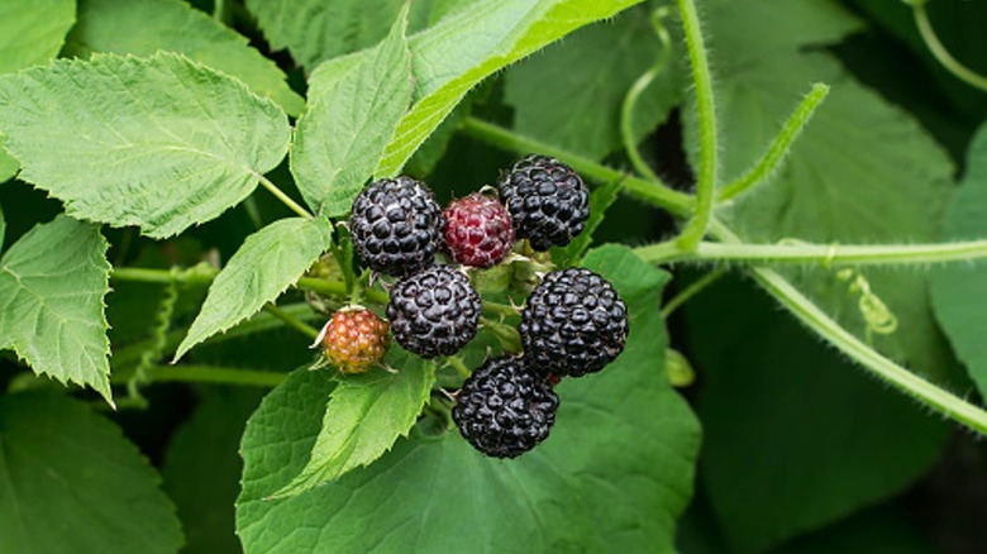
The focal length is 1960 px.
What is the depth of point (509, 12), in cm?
25.8
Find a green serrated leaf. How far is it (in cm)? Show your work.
Position in the image: (365, 420)
Opposite edges: (276, 497), (423, 363)
Apparent span = √((423 − 276)² + (497 − 363)²) = 199 px
Actual span ≈ 2.3 cm
Depth = focal length × actual span / apparent span = 1960 × 2.3 / 199 = 22.7 cm
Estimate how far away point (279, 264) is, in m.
0.23
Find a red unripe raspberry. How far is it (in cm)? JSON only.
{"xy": [477, 230], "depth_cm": 23.4}
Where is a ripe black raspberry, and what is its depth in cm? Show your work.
Position in the image: (573, 324)
Opposite edges: (532, 368), (610, 285)
Apparent span = √((610 − 532)² + (368 − 285)²) = 114 px
Actual span ≈ 1.4 cm
Depth = focal length × actual span / apparent span = 1960 × 1.4 / 114 = 24.1 cm
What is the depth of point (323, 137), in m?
0.25
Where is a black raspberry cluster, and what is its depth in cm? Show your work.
Position in the image: (453, 305)
Opposite edges: (410, 178), (557, 409)
Apparent span = √((557 − 410)² + (409 − 178)²) = 274 px
Actual span ≈ 3.3 cm
Depth = focal length × actual span / apparent span = 1960 × 3.3 / 274 = 23.6 cm
